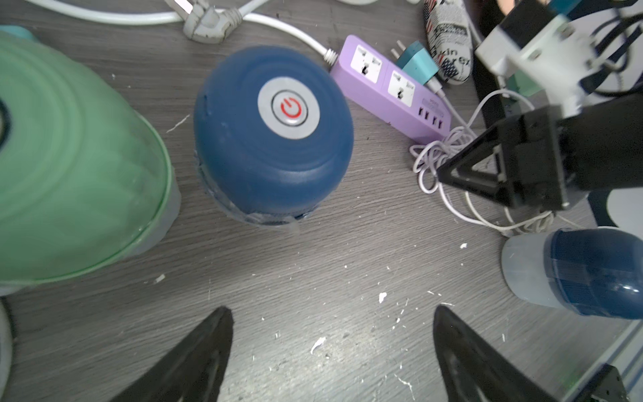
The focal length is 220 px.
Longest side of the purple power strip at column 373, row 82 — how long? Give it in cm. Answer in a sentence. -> In real life, the purple power strip at column 373, row 82 is about 15.2 centimeters long.
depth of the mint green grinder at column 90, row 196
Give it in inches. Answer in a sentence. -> From the viewpoint of this photo, the mint green grinder at column 90, row 196 is 3.2 inches away.
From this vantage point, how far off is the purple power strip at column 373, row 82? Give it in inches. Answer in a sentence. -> The estimated depth of the purple power strip at column 373, row 82 from the camera is 9.6 inches.
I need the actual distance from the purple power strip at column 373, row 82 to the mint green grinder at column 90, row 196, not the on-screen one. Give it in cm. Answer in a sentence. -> Measured in 3D, the distance from the purple power strip at column 373, row 82 to the mint green grinder at column 90, row 196 is 23.9 centimeters.
